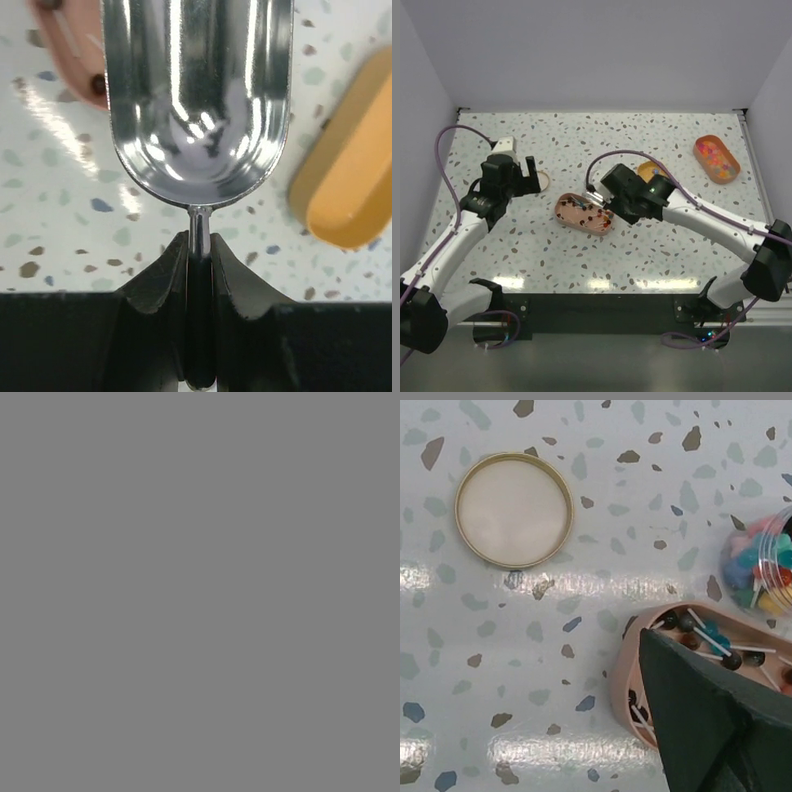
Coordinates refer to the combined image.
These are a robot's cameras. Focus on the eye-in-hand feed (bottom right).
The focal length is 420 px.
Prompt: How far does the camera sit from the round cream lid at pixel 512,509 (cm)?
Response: ~31.3 centimeters.

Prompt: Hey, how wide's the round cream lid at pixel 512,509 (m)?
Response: ~0.088 meters.

